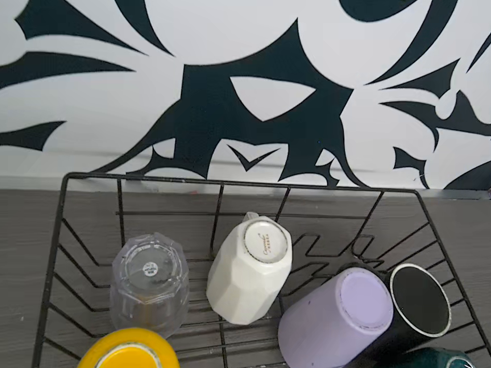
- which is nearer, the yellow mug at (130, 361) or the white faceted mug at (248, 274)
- Looks like the yellow mug.
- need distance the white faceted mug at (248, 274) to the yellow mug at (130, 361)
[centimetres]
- 12 centimetres
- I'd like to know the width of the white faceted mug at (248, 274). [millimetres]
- Just about 71 millimetres.
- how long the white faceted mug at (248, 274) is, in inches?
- Around 5 inches long.
